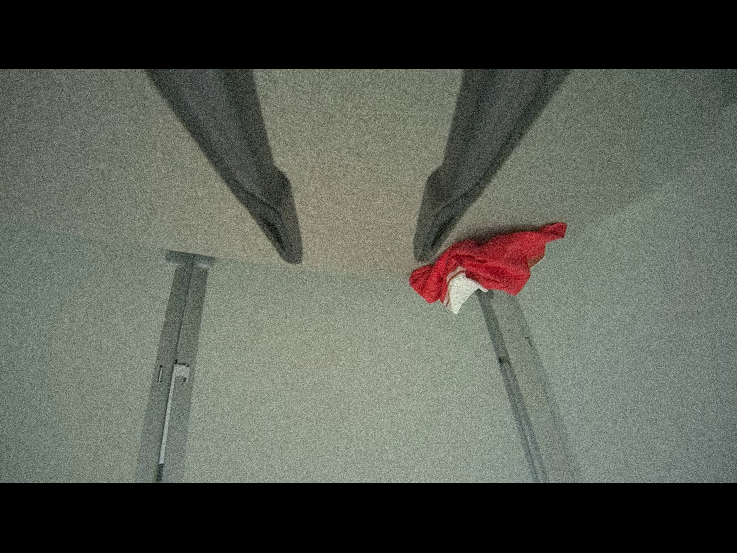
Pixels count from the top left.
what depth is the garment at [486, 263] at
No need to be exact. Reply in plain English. It's roughly 38 cm from the lens.
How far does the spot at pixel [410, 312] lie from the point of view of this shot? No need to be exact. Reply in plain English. That's 85 cm.
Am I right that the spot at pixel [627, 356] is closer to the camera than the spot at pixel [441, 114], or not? no
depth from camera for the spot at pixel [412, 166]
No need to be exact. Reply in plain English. Looks like 28 cm.
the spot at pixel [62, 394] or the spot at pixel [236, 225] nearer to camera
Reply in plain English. Looks like the spot at pixel [236, 225].
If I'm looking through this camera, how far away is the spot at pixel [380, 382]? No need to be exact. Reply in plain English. It's about 71 cm away.
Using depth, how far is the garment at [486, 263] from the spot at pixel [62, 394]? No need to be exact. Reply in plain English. Around 70 cm.
